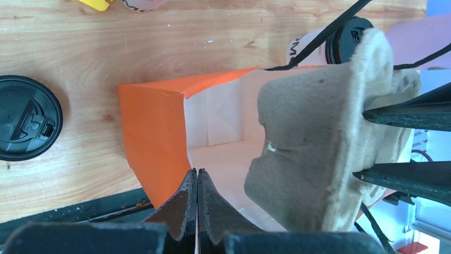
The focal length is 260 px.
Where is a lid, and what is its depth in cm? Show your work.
Location: (11, 111)
Edge pixels: (11, 75), (11, 160)
Apparent size = 160 - 75 = 85 px
Real size ~ 9.4 cm
Distance from the camera = focal length * real size / apparent size = 260 * 9.4 / 85 = 28.8 cm
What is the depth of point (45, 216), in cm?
36.7
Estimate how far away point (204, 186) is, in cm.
11.3
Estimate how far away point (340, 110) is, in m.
0.140
